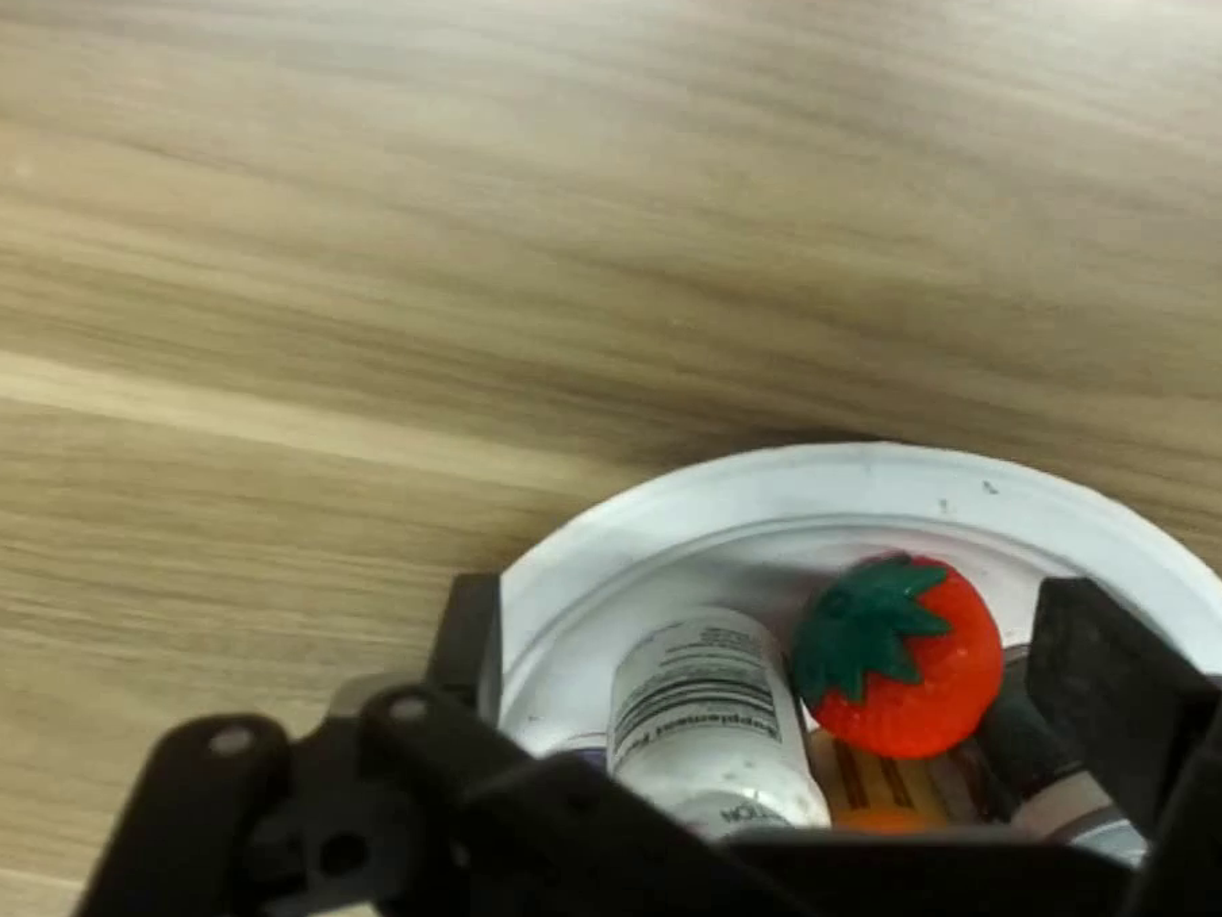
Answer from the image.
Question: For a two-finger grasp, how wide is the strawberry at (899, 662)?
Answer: 44 millimeters, roughly.

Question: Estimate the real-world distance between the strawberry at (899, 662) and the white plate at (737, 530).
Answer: It's about 46 millimeters.

